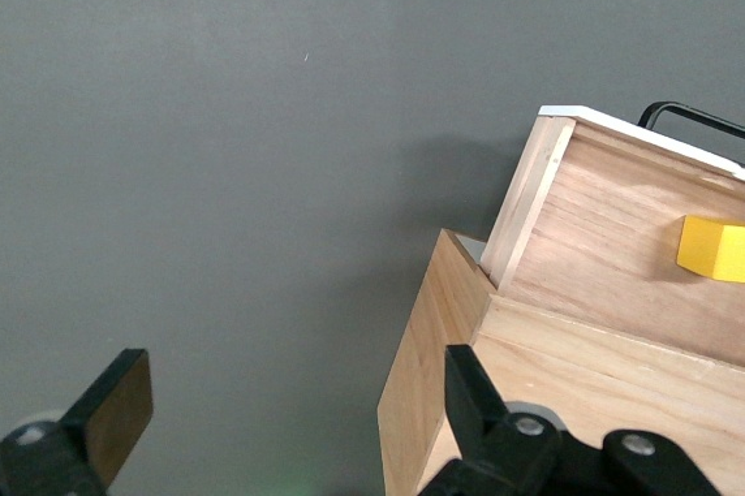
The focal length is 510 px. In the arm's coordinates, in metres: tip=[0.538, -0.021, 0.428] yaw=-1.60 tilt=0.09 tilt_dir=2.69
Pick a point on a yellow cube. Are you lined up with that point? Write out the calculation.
Yellow cube: at (711, 248)
Where the gripper would land: (337, 178)
Offset right in the image ≈ 0.334 m
Offset up in the image ≈ -0.045 m
Image right, in the arm's axes = (cos(yaw), sin(yaw)) = (cos(-1.60), sin(-1.60)) = (-0.029, -1.000)
Image up, in the arm's axes = (-sin(yaw), cos(yaw)) = (1.000, -0.029)
Move = offset right × image right + offset up × image up = 0.334 × (-0.029, -1.000) + (-0.045) × (1.000, -0.029) = (-0.055, -0.333) m
Goal = tip + move = (0.538, -0.021) + (-0.055, -0.333) = (0.483, -0.354) m
Length of the move = √((-0.055)² + (-0.333)²) = 0.338 m
Lined up (within 0.02 m)? 0.338 ≥ 0.02, so no
